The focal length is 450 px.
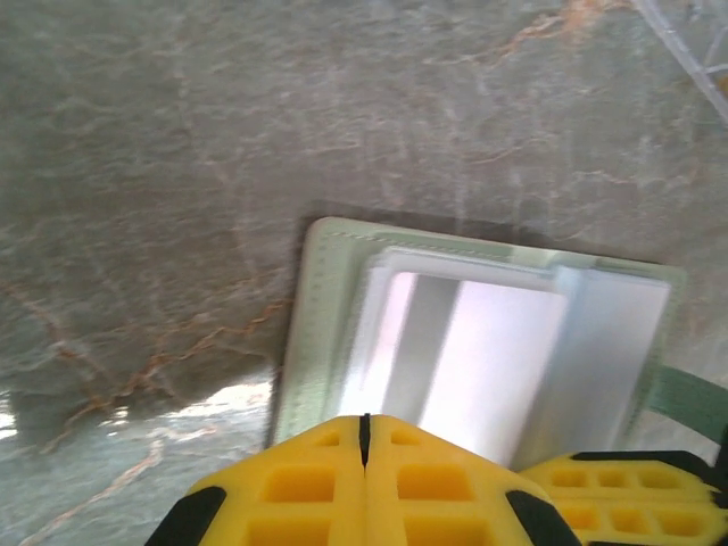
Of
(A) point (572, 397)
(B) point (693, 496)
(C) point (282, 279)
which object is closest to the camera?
(C) point (282, 279)

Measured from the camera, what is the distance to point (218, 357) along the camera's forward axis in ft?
0.327

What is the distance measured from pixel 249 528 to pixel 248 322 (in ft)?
0.162

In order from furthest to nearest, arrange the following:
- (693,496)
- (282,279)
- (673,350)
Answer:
(673,350), (693,496), (282,279)

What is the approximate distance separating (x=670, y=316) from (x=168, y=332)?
7.62 inches

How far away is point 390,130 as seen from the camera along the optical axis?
103mm

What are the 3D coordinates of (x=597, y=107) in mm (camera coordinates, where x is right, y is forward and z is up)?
(71, 132, 50)

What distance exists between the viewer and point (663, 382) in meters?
0.184

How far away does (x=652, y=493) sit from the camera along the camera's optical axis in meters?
0.126

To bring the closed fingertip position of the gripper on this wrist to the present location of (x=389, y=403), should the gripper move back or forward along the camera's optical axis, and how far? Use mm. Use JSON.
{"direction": "forward", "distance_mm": 28}

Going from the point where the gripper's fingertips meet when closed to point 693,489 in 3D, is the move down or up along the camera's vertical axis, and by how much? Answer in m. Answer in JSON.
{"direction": "down", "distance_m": 0.026}

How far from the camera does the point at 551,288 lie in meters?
0.139

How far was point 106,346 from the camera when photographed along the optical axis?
8.8cm

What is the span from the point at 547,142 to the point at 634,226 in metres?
0.058

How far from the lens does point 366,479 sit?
0.066 metres

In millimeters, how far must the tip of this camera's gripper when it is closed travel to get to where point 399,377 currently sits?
29

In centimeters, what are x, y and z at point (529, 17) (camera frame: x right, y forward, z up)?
(4.3, 11.2, 6.5)

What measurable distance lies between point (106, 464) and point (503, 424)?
0.378ft

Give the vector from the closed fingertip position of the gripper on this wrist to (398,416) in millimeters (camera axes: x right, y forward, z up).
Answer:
(10, 31, -5)

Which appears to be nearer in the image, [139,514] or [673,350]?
[139,514]

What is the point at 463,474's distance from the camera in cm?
6.8

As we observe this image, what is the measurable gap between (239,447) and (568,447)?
0.127 m

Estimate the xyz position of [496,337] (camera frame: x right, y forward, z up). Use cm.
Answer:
(4.1, 13.2, -1.9)

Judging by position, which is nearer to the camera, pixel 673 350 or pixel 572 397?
pixel 572 397

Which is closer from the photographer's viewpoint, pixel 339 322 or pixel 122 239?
pixel 122 239

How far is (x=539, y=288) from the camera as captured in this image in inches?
5.36

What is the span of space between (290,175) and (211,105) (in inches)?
0.81
